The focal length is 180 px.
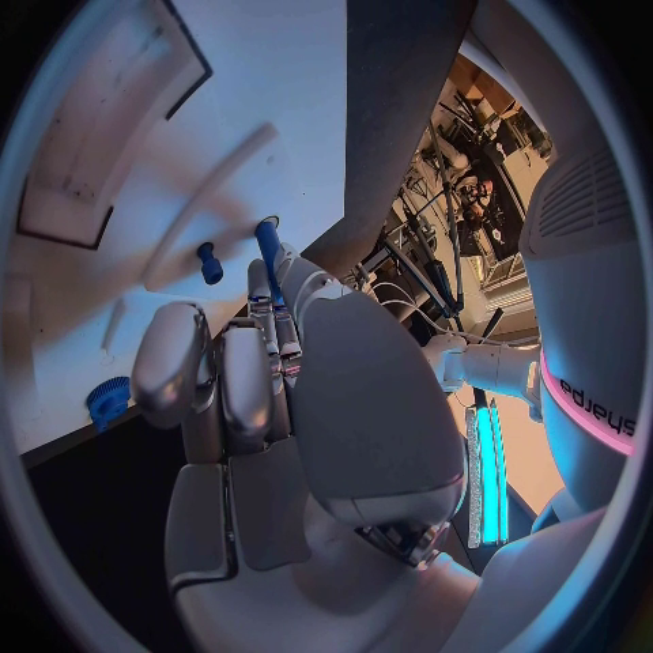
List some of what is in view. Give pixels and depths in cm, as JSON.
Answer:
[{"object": "slim blue peg", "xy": [268, 248], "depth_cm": 12.9}, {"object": "shorter blue peg", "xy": [207, 263], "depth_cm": 10.1}]

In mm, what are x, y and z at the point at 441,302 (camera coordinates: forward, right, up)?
(569, 427, 66)

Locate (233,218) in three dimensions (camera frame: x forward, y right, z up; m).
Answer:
(0.104, -0.058, 0.056)

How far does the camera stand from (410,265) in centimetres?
56.1

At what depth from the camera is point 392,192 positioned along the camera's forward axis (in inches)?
10.61

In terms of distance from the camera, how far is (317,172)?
0.127m

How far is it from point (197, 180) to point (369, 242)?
1.540ft

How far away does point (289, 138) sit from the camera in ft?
0.281

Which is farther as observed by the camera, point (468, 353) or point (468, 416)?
point (468, 416)

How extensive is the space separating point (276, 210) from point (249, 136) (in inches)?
2.40

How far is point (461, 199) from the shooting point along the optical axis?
6.160ft

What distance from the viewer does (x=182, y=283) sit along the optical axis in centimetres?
11.4

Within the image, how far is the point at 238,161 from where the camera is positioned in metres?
0.075

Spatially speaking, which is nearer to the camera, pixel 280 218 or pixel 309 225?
pixel 280 218

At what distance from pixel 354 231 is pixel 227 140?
0.944 feet

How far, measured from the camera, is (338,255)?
1.242 feet

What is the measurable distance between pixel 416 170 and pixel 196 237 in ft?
9.734

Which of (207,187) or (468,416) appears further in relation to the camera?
(468,416)
